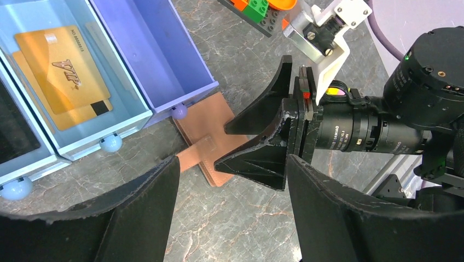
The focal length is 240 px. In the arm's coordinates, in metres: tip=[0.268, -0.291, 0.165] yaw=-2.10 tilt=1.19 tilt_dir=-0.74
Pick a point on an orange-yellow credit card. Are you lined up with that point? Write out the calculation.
Orange-yellow credit card: pixel (53, 48)
Spot straight below the gripper: (173, 176)
Offset right in the picture ≈ -0.131 m
Offset up in the picture ≈ 0.121 m
Picture right, in the arm's axes = (cos(yaw), sin(yaw)) = (cos(-2.10), sin(-2.10)) = (-0.505, -0.863)
Picture up, in the arm's axes = (-sin(yaw), cos(yaw)) = (0.863, -0.505)
Move = offset right × picture right + offset up × picture up = -0.131 × (-0.505, -0.863) + 0.121 × (0.863, -0.505) = (0.171, 0.052) m
New position = tip + move = (0.268, -0.291) + (0.171, 0.052) = (0.439, -0.239) m
Length of the move = √(0.171² + 0.052²) = 0.179 m
Lined up (within 0.02 m)? 0.179 ≥ 0.02, so no
